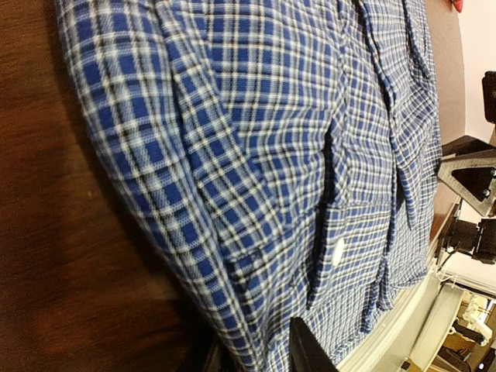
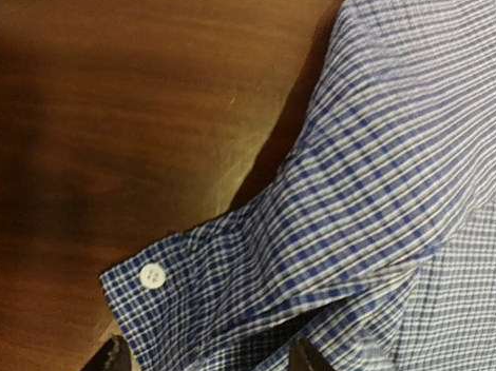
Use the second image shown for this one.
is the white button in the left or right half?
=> Left.
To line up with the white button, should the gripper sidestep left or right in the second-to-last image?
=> Right.
